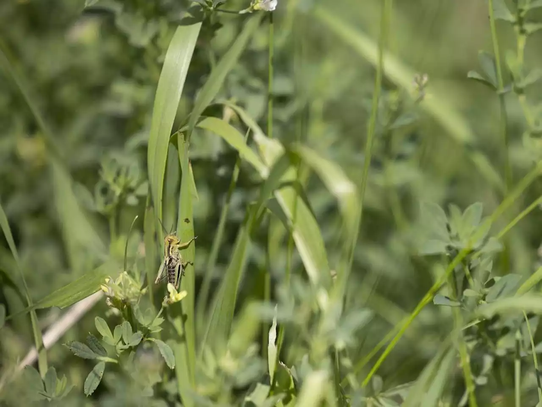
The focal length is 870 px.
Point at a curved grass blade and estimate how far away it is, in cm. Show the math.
Pixel: (186, 257)
Opposite edges: (182, 133), (193, 383)
Size in the image = sqrt((193 - 182)**2 + (383 - 133)**2) = 250 px
Actual size ~ 9.2 cm
Distance from the camera = focal length * actual size / size in the image = 870 * 9.2 / 250 = 32.0 cm
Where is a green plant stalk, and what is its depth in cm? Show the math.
Pixel: (270, 136)
Opposite edges: (264, 356), (270, 14)
Size in the image = sqrt((270 - 264)**2 + (356 - 14)**2) = 342 px
Actual size ~ 13.9 cm
Distance from the camera = focal length * actual size / size in the image = 870 * 13.9 / 342 = 35.4 cm
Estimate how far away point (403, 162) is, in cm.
41.3
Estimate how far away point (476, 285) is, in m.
0.308
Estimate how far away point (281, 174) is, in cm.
32.7
